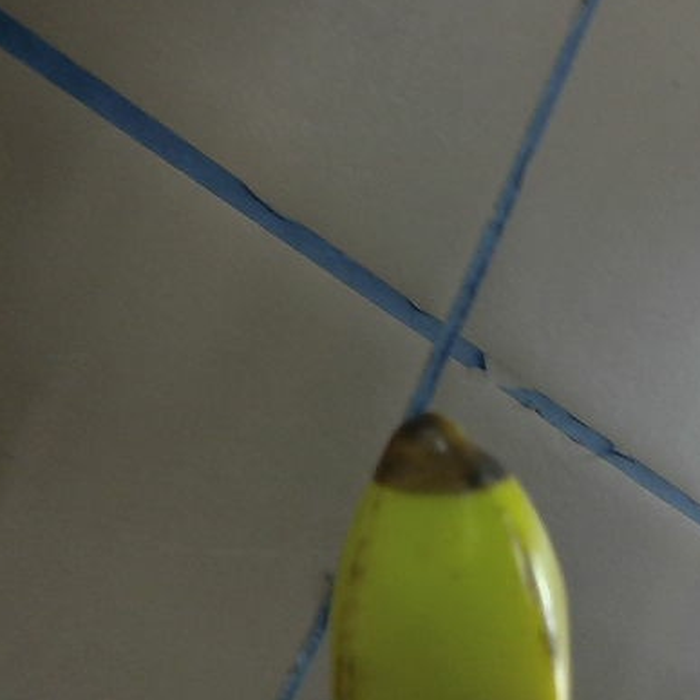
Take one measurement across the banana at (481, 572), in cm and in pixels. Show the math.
Actual size ≈ 4.7 cm
Edge pixels: (339, 572), (559, 572)
Size in the image = 559 − 339 = 220 px
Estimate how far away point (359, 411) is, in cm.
34.1
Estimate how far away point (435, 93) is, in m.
0.352
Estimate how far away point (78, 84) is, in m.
0.272
